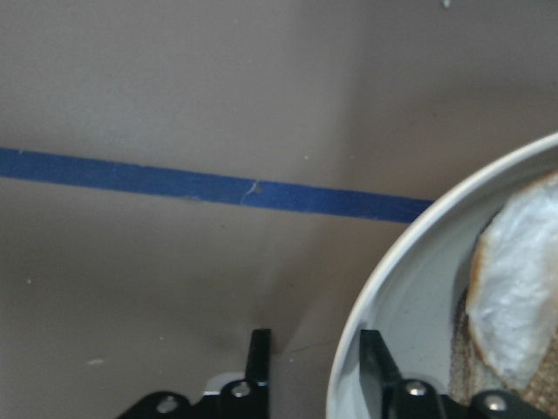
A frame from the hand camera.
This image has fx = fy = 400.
Between the spot at (269, 241) and the spot at (79, 44), which is further from where the shot was taken?
(1) the spot at (269, 241) (2) the spot at (79, 44)
(1)
Estimate depth: the spot at (246, 109).
(1) 0.134 m (2) 0.082 m
(1)
What depth would a depth sensor at the camera report for the spot at (213, 257)?
(1) 0.070 m (2) 0.147 m
(2)
Which is farther out, the spot at (295, 54) or the spot at (251, 300)?
(1) the spot at (251, 300) (2) the spot at (295, 54)
(1)
How far off is the spot at (141, 214) from whoever took this picture?
(1) 0.140 m (2) 0.261 m (3) 0.040 m (4) 0.075 m
(1)
Now find how far the spot at (251, 300) is from the spot at (246, 109).
(1) 0.071 m (2) 0.042 m
(1)
